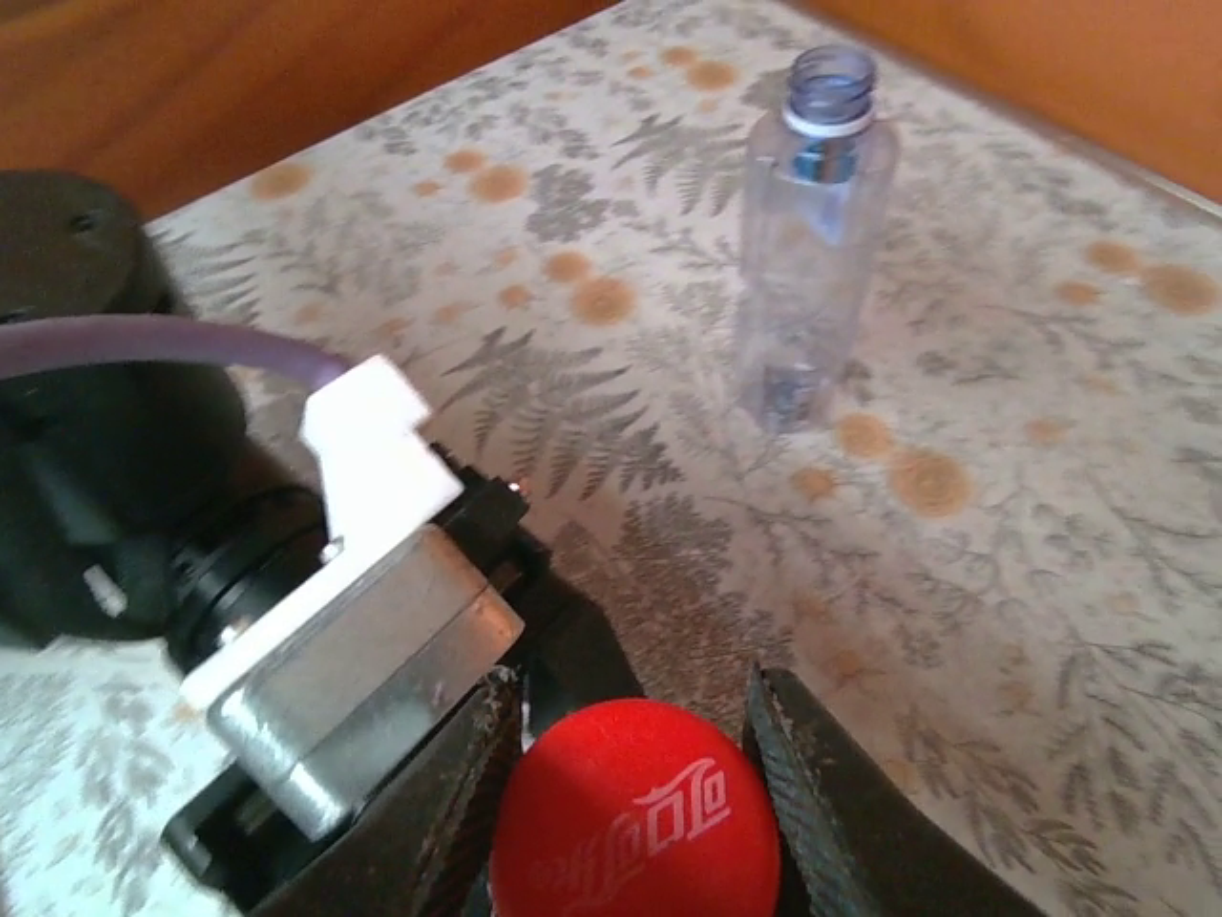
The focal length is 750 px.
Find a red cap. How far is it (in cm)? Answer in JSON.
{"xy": [636, 812], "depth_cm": 7.6}
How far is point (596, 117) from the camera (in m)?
0.566
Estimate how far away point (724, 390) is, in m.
0.411
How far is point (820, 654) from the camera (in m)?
0.326
